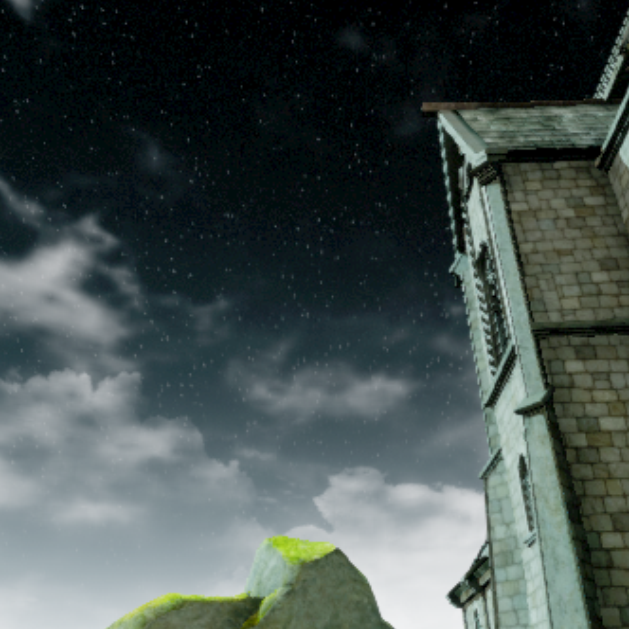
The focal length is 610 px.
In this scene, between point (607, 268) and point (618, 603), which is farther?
point (607, 268)

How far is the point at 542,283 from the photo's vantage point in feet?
48.0

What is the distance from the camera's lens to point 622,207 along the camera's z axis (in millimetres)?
15714

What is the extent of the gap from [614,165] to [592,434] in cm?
774

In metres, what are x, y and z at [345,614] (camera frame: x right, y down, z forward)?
(0.47, 4.42, 8.38)

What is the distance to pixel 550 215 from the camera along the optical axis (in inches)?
626

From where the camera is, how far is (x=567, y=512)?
1097 cm

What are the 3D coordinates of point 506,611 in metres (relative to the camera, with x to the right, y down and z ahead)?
(4.83, 7.44, 14.08)

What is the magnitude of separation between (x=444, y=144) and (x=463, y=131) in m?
1.93

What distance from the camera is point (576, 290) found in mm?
14455

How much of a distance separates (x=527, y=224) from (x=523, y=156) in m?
2.06

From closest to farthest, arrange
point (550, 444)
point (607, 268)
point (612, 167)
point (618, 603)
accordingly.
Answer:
point (618, 603), point (550, 444), point (607, 268), point (612, 167)

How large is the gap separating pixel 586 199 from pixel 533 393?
6.08 meters

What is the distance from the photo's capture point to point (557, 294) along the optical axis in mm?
14415

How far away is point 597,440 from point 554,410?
1.08 meters

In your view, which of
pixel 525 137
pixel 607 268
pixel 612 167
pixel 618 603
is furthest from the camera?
pixel 525 137

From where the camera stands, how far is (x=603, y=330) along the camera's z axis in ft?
45.0

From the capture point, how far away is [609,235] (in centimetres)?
1538

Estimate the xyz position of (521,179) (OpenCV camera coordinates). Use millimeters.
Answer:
(5671, -3548, 16685)

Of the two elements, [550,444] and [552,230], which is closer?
[550,444]

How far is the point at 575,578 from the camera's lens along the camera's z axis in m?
10.3

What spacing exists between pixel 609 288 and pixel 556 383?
10.1ft

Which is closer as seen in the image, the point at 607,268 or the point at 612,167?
the point at 607,268
